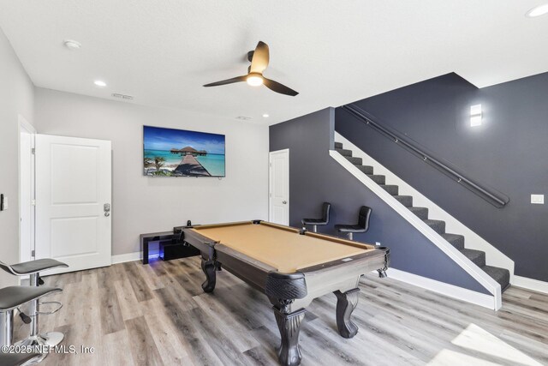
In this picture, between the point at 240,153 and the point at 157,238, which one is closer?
the point at 157,238

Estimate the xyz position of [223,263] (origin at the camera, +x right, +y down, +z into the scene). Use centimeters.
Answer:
(-46, 72, 229)

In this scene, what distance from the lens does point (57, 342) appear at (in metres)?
2.13

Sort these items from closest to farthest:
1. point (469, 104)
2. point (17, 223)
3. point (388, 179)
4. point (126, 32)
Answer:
1. point (126, 32)
2. point (17, 223)
3. point (469, 104)
4. point (388, 179)

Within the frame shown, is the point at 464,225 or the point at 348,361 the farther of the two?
the point at 464,225

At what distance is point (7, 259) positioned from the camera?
2457 mm

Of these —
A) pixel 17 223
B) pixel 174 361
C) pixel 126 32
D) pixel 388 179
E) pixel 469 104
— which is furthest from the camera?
pixel 388 179

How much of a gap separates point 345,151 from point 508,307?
3.36 m

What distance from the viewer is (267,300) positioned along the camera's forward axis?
2979 millimetres

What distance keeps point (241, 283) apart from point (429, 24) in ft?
11.5

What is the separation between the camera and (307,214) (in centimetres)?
523

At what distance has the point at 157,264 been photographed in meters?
4.26

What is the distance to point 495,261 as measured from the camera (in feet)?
11.7

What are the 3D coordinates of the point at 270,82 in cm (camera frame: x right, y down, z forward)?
(-4, -107, 275)

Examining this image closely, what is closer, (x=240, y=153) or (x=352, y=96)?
(x=352, y=96)

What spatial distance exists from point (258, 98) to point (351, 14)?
7.43 feet

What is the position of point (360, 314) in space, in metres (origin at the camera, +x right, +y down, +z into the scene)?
(0.89, 1.35, 2.65)

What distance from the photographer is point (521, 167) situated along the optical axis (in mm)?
3352

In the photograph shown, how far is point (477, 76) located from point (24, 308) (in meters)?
5.89

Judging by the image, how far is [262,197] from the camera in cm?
608

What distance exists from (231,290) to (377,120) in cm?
414

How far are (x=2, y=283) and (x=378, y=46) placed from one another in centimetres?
413

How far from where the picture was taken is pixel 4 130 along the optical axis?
2.39 metres
